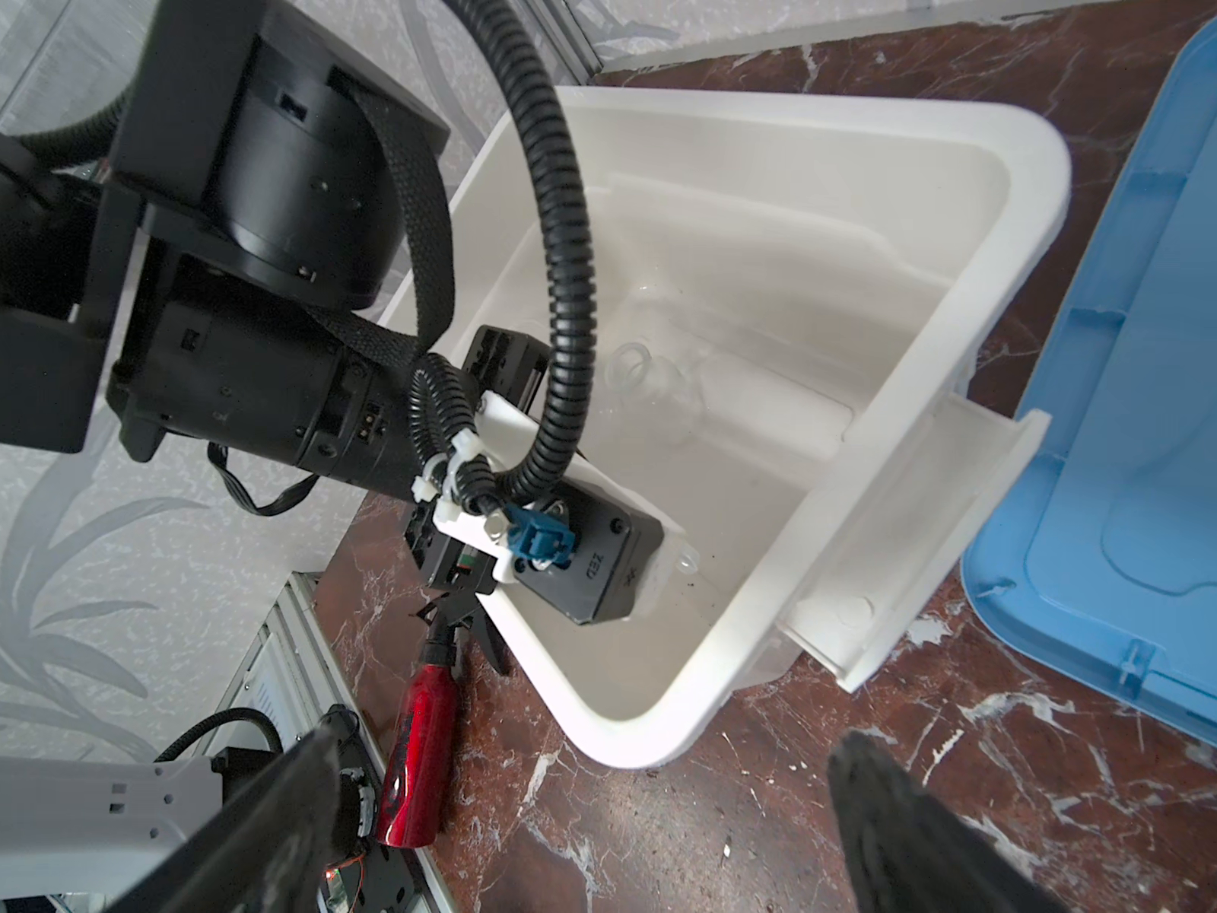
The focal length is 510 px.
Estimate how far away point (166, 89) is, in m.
0.12
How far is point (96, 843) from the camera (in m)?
0.29
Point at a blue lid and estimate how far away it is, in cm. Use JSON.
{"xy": [1145, 562], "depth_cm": 22.6}
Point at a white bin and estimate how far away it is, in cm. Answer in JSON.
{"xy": [821, 239], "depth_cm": 25.0}
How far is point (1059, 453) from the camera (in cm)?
25.4
